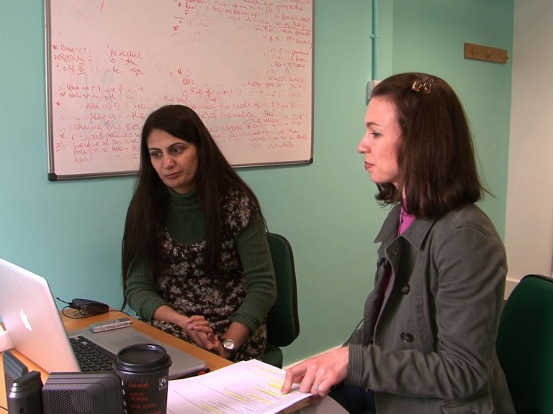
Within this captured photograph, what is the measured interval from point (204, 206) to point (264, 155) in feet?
2.98

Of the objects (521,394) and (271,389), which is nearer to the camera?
(271,389)

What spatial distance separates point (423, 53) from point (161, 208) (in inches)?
97.6

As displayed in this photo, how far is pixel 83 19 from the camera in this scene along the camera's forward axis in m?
2.03

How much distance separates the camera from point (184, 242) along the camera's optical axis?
1.87 m

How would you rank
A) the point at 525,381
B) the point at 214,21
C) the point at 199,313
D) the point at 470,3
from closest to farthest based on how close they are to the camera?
1. the point at 525,381
2. the point at 199,313
3. the point at 214,21
4. the point at 470,3

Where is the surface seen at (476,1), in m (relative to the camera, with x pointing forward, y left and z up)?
(4.10, -1.49, 1.54)

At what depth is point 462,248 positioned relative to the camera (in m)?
1.10

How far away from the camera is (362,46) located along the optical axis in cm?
310

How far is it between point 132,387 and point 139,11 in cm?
172

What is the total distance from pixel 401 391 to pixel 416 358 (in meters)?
0.07

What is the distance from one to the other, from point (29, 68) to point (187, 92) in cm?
64

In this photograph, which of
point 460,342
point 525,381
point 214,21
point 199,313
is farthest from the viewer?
point 214,21

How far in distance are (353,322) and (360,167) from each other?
0.93 metres

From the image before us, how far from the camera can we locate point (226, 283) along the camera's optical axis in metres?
1.89

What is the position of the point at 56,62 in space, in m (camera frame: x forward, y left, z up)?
(1.98, 0.78, 0.52)

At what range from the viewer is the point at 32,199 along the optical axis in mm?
1996

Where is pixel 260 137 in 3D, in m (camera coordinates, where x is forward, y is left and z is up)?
(2.67, 0.08, 0.34)

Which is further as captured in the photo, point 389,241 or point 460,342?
point 389,241

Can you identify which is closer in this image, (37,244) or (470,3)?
(37,244)

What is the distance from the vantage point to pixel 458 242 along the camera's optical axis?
110cm

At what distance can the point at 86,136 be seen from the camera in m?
2.09

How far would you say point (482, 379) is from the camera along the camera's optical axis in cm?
107
